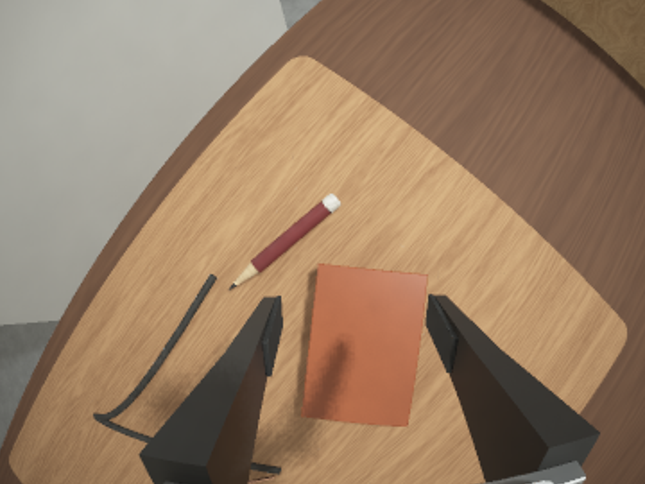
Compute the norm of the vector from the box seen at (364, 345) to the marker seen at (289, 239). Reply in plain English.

Measured point to point, the box seen at (364, 345) and the marker seen at (289, 239) are 3.7 in apart.

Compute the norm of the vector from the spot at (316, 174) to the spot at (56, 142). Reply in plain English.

Measured point to point, the spot at (316, 174) and the spot at (56, 142) are 20.4 in apart.

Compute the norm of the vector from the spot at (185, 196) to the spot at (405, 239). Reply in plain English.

Measured point to point, the spot at (185, 196) and the spot at (405, 239) are 7.4 in apart.

